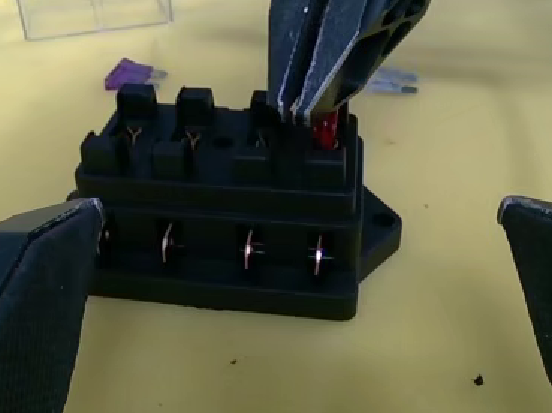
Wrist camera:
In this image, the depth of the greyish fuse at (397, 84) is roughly 0.208 m.
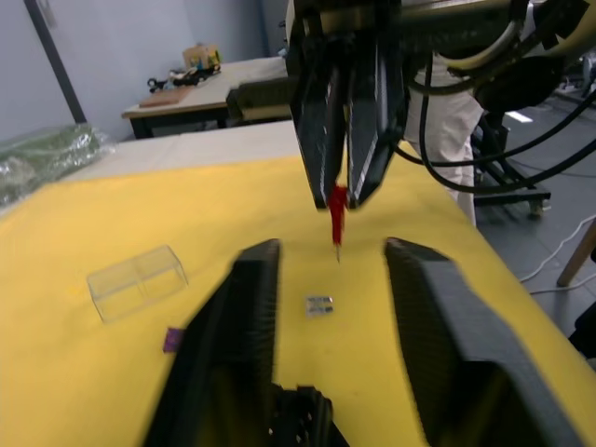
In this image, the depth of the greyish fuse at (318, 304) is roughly 0.241 m.
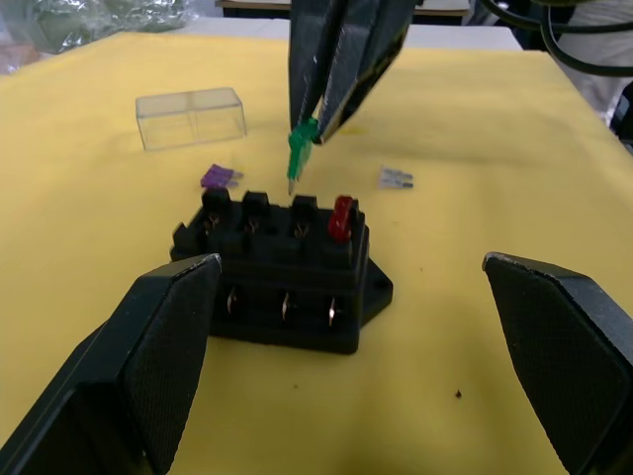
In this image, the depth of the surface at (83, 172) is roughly 0.227 m.
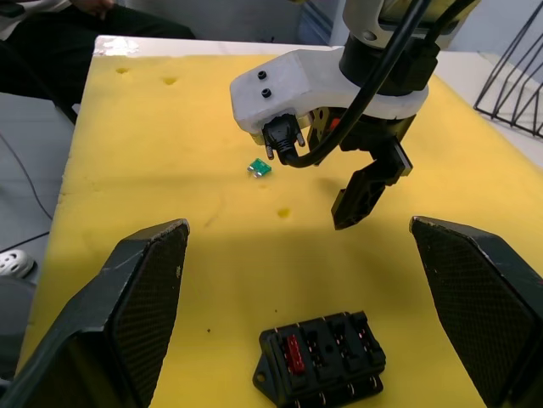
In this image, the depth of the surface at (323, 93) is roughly 0.185 m.
